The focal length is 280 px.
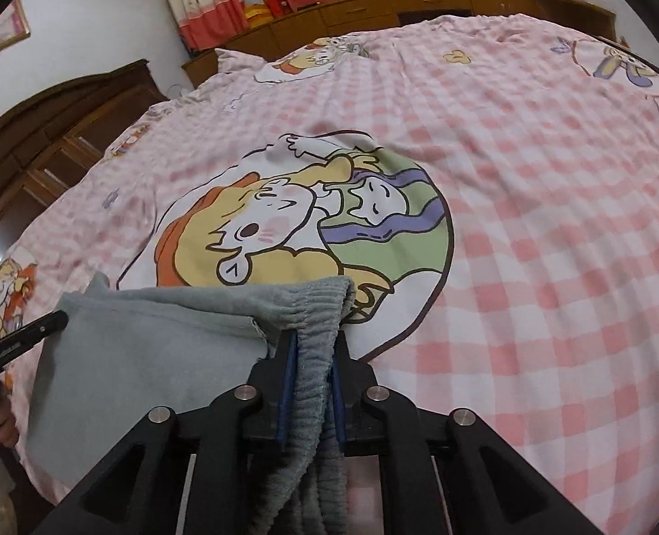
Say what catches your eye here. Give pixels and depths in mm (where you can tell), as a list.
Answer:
- dark wardrobe [43,153]
- low wooden cabinet [408,7]
- bedspread [545,235]: 137 mm

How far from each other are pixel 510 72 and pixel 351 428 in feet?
1.54

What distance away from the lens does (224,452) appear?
53mm

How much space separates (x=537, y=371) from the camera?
97 mm

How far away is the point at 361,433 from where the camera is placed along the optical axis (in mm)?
67

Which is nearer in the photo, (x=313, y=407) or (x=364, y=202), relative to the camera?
(x=313, y=407)

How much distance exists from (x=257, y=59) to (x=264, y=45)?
113.9cm

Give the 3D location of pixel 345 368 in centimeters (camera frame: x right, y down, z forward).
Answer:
(0.6, 3.5, 9.3)

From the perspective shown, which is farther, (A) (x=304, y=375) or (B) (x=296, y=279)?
(B) (x=296, y=279)

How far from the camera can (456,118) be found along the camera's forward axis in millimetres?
220

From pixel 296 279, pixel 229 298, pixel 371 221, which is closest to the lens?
pixel 229 298

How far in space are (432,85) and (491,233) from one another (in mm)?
254

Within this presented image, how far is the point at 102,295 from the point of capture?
19.9 cm

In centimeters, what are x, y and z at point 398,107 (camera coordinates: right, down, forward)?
(7.8, -17.6, 26.8)

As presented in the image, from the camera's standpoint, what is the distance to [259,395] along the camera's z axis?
2.93 inches

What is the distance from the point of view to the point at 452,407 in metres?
0.10

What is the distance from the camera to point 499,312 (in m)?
0.12

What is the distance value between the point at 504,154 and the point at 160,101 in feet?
5.99
